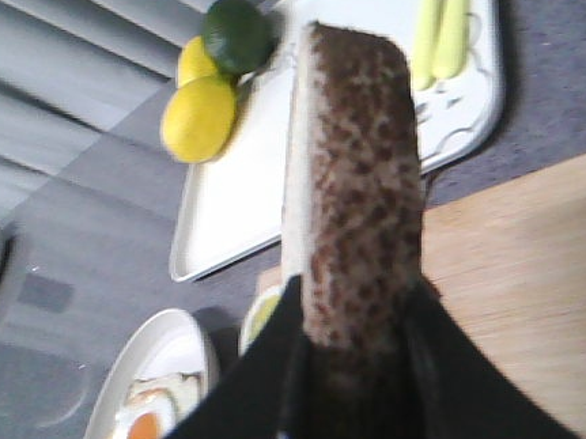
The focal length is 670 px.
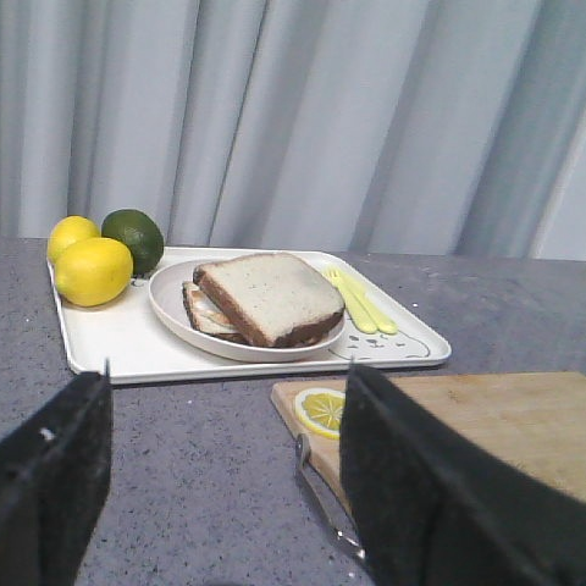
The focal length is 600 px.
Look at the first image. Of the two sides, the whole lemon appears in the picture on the left.
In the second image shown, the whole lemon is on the left.
